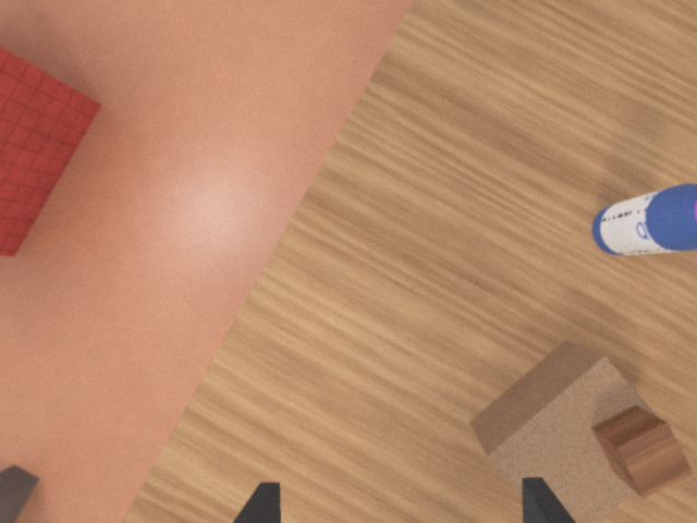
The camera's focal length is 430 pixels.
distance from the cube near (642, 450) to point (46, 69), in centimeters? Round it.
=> Around 173 cm.
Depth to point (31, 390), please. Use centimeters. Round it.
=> Maybe 139 cm.
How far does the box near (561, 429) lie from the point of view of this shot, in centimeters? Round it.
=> Estimated at 28 cm.
